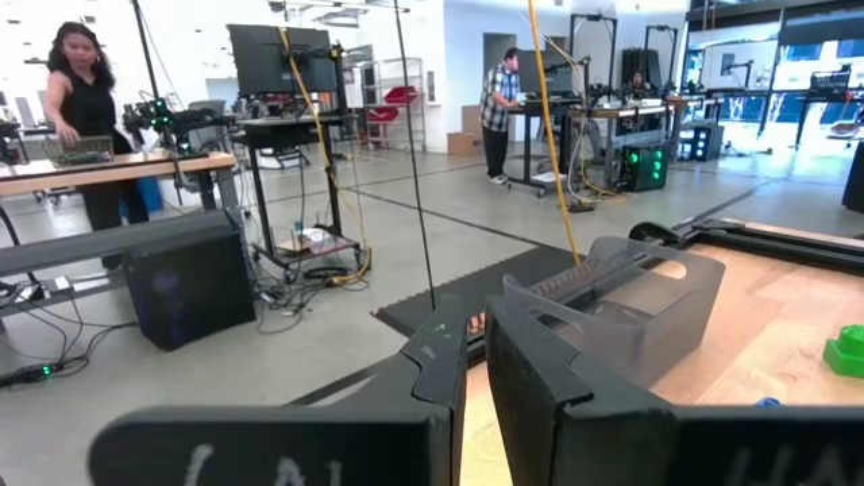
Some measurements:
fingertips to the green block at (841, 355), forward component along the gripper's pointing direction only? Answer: 22.6 centimetres.
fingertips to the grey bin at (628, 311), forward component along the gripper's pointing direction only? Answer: 34.8 centimetres.
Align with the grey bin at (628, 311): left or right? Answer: Right.
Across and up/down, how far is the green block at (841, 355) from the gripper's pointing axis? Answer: Right 34.2 centimetres, down 16.1 centimetres.
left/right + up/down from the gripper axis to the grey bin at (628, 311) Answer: Right 20.9 centimetres, down 18.3 centimetres.
